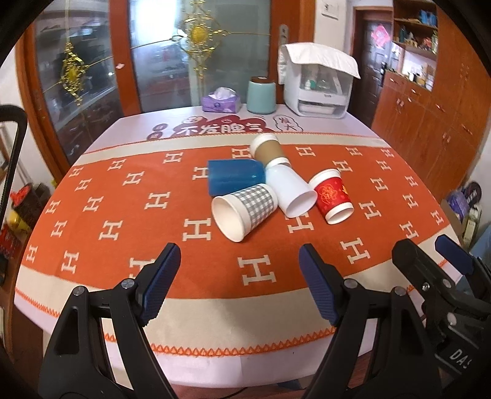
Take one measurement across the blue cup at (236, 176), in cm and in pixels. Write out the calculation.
Physical size ≈ 10.0 cm
Opposite edges: (207, 178), (264, 175)
Size in pixels = √((264 - 207)² + (178 - 175)²) = 57 px
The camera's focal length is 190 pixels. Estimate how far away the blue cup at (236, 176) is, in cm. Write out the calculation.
Depth = focal length · physical size / size in pixels = 190 · 10.0 / 57 = 33.3 cm
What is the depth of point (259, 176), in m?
0.330
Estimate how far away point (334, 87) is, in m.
0.595
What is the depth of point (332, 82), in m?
0.584
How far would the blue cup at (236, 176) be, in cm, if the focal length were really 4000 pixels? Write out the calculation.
Depth = focal length · physical size / size in pixels = 4000 · 10.0 / 57 = 701.8 cm
